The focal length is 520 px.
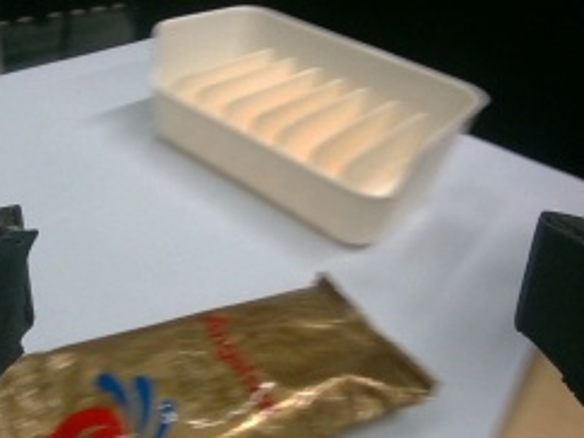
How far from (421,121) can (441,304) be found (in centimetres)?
14.9

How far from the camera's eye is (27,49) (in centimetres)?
203.3

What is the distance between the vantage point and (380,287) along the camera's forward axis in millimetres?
347

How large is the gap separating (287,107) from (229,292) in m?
0.15

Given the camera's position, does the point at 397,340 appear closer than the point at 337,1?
Yes

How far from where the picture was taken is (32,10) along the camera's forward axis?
225.1cm

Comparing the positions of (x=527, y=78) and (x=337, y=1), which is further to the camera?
(x=337, y=1)

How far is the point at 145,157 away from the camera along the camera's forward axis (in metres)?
0.41

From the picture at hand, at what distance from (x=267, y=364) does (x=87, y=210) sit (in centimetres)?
17.9

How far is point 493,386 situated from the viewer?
30.3cm

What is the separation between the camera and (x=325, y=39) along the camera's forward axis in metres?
0.45

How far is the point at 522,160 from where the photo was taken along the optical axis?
54.8 cm

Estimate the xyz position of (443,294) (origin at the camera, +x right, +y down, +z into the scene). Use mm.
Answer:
(97, 49, 356)

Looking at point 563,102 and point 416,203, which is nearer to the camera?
point 416,203

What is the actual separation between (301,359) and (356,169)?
15.0 centimetres

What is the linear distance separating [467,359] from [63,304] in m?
0.23

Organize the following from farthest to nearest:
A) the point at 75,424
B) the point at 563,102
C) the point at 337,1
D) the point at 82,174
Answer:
1. the point at 337,1
2. the point at 563,102
3. the point at 82,174
4. the point at 75,424

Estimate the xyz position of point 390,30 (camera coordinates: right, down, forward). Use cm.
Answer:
(18.8, -36.6, 103.5)

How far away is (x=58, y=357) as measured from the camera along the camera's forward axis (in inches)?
8.86

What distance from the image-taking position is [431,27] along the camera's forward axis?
3.195 ft

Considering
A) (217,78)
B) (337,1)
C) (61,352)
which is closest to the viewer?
(61,352)

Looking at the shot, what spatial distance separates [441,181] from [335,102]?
128 millimetres

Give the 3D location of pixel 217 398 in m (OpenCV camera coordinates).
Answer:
(-0.032, 0.077, 0.223)
